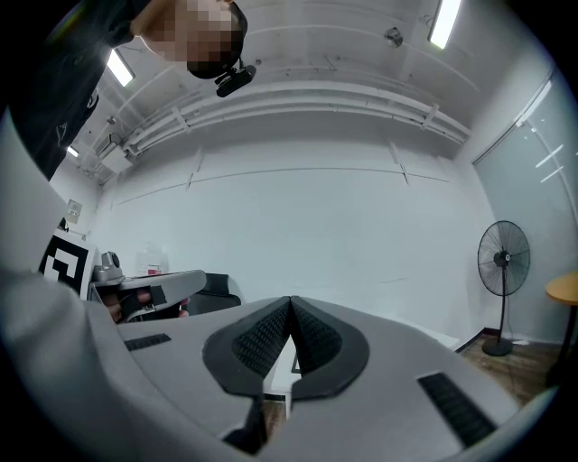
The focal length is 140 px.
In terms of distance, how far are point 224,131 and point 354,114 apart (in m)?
1.970

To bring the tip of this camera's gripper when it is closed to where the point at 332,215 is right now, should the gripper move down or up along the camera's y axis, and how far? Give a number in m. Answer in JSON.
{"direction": "up", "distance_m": 0.177}

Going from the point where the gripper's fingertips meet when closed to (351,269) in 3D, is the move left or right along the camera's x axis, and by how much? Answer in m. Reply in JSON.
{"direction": "right", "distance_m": 0.500}

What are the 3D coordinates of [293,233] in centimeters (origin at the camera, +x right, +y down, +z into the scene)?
(3.5, 3.0, 112.2)

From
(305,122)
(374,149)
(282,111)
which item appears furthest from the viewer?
(305,122)

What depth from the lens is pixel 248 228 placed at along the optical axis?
117.2cm

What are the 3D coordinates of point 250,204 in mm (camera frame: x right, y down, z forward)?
(-358, -237, 1240)

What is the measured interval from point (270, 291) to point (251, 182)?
1.037 metres

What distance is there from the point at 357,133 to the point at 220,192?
179.8 cm

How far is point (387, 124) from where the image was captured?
4.782 ft

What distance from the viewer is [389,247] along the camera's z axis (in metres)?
1.003

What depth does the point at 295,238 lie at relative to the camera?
1.108 metres

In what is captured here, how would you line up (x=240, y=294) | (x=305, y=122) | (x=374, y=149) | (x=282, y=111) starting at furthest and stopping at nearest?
(x=305, y=122) > (x=374, y=149) > (x=282, y=111) > (x=240, y=294)

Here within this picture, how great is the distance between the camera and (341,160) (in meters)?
1.300

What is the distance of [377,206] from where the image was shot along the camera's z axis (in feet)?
3.664

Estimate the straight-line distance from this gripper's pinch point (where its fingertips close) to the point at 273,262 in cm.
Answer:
99.3

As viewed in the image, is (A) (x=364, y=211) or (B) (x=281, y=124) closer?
(A) (x=364, y=211)

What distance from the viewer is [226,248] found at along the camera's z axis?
114.0 centimetres

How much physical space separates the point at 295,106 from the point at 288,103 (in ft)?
0.277

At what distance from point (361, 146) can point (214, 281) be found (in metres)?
2.045

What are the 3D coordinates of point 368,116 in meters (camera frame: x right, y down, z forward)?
(1.190, -1.701, 1.531)

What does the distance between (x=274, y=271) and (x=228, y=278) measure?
380 millimetres

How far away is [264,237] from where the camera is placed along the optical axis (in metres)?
1.135

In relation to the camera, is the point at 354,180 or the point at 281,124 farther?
the point at 281,124

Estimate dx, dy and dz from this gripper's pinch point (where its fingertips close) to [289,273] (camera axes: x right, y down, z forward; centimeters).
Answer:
(1.2, 29.1, 92.6)

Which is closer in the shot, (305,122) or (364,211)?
(364,211)

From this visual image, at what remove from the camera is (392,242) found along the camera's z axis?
1.012 m
